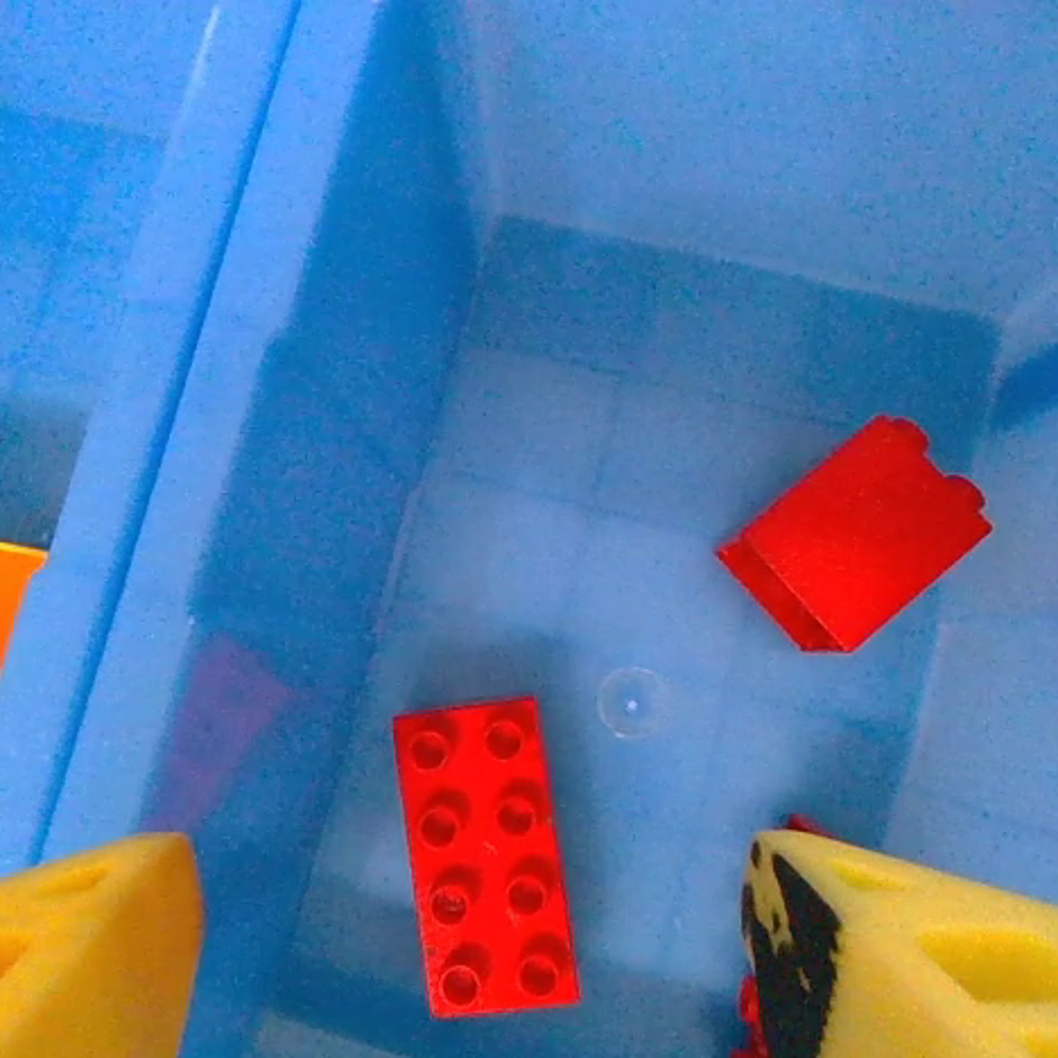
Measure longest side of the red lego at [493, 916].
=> About 2.5 in.
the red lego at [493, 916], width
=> About 1.2 in.
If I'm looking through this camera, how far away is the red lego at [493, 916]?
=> About 7.3 in.
